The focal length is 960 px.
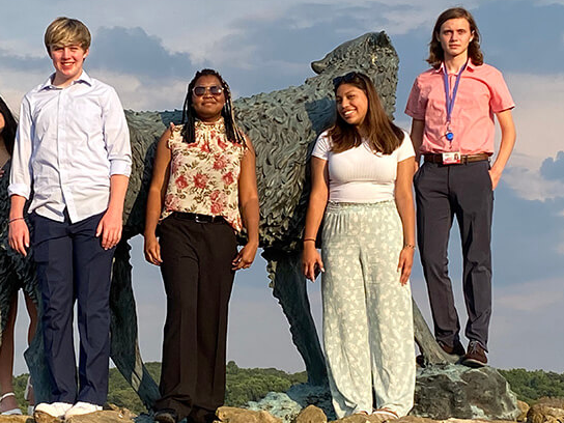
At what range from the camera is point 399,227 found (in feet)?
18.2

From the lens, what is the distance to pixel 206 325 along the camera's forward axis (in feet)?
17.9

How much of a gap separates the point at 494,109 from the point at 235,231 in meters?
2.07

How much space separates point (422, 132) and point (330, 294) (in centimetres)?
147

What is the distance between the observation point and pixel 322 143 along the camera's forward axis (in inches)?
223

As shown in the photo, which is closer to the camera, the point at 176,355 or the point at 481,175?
the point at 176,355

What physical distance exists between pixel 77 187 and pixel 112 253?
460 mm

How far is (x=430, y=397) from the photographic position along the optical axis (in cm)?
611

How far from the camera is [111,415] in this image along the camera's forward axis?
5.24m

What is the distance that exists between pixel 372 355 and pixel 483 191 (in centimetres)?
141

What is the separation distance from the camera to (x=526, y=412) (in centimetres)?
686

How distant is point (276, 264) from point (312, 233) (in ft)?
4.86

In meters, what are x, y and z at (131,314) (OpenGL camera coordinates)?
(-1.06, -0.72, -6.69)

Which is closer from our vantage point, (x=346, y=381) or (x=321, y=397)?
(x=346, y=381)

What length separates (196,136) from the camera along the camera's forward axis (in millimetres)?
5518

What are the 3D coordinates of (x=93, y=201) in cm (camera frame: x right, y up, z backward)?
(-103, 5, -524)

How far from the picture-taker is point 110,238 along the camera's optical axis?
5136mm

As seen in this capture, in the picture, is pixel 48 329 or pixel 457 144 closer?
pixel 48 329

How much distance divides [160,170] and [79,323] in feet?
3.20

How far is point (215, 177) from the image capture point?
5433mm

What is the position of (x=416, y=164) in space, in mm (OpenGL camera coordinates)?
(828, 291, -6008)
